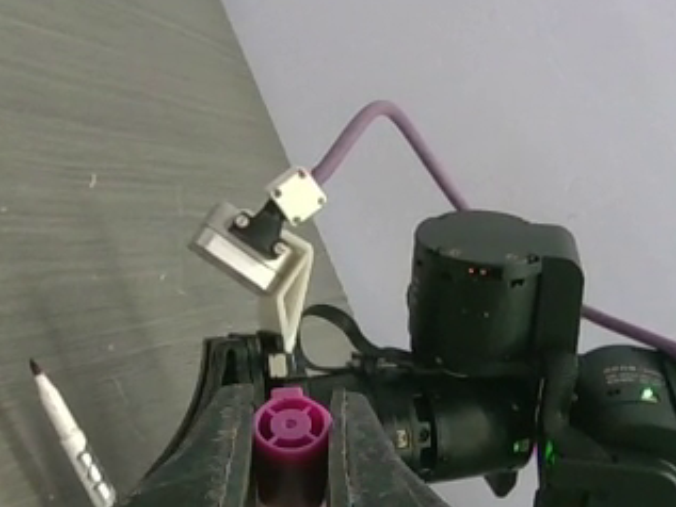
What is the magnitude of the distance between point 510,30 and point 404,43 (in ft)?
0.33

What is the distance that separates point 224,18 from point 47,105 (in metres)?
0.37

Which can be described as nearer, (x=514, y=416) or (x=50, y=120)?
(x=514, y=416)

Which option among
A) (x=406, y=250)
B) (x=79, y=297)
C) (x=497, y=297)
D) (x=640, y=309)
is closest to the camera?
(x=497, y=297)

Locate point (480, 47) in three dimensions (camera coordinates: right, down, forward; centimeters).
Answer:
(13.3, -19.2, 80.7)

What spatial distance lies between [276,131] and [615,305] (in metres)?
0.36

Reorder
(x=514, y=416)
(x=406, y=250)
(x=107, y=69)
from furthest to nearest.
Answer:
1. (x=406, y=250)
2. (x=107, y=69)
3. (x=514, y=416)

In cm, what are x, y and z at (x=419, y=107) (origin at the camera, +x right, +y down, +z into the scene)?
(7.7, -14.0, 82.8)

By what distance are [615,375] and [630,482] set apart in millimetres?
49

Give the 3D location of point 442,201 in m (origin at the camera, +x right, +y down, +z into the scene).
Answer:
(0.100, -0.049, 0.817)

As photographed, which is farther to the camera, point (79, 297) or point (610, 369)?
point (79, 297)

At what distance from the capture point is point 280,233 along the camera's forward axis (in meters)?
0.35

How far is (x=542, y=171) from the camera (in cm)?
78.9

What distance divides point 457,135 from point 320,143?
0.14 m

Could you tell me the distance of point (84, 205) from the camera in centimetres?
48.4

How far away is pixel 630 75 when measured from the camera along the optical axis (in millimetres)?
763

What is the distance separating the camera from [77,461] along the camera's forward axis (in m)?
0.37

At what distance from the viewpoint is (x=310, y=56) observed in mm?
865

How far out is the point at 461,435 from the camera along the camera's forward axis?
0.36 m

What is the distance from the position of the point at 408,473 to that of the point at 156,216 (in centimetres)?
47.1

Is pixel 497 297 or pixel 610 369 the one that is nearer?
pixel 497 297

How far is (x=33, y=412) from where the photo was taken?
0.37 meters

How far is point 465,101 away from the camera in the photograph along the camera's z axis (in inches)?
31.99
